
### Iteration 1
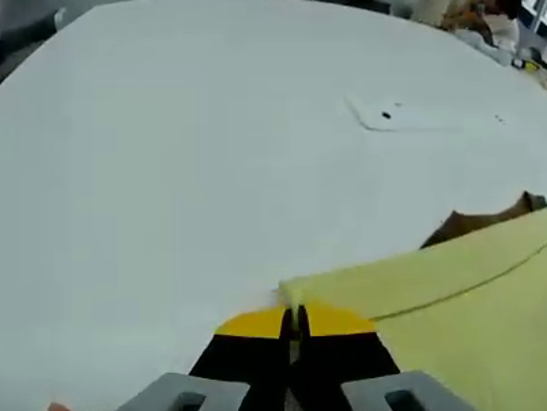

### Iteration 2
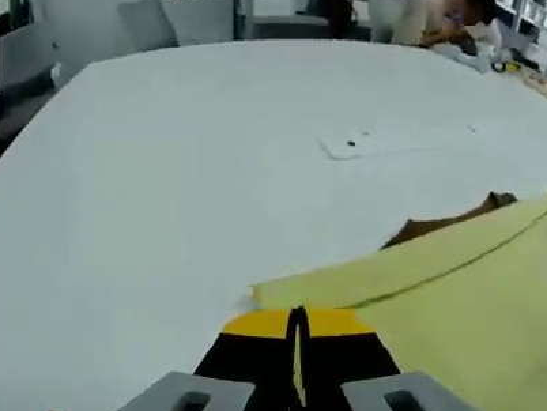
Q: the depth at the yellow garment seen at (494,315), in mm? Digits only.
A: 138
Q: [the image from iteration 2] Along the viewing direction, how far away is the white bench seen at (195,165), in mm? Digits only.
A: 269
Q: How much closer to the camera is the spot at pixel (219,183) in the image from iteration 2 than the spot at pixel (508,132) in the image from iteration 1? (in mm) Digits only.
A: 38
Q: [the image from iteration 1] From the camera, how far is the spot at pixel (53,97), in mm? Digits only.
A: 225
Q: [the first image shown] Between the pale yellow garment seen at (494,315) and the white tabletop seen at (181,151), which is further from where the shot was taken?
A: white tabletop
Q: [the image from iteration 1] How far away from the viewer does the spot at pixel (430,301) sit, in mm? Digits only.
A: 127
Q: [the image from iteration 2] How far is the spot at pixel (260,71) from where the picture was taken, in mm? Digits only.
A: 494
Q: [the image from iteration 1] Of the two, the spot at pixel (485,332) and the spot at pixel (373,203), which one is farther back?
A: spot at pixel (373,203)
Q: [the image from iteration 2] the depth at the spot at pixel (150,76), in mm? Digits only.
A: 484
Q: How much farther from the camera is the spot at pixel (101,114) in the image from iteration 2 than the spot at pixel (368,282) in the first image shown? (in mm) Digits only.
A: 232
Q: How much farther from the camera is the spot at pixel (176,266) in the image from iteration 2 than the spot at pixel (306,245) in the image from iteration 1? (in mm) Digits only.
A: 31
